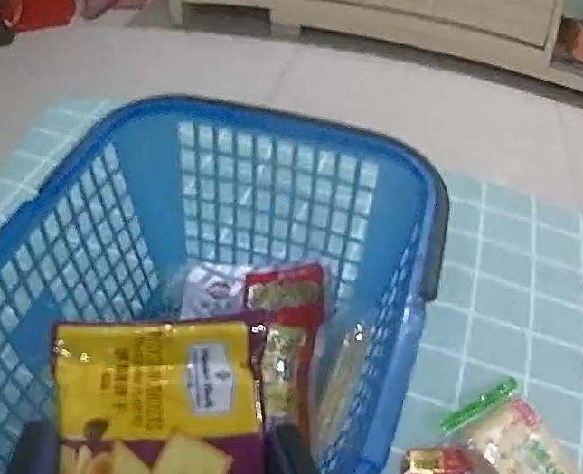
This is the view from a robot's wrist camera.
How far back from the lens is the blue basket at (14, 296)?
20.9 cm
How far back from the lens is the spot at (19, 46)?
142.2 cm
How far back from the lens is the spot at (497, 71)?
137.3 cm
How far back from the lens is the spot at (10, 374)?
21.0 cm
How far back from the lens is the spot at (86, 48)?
138.8 cm
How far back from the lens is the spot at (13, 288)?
20.9 cm
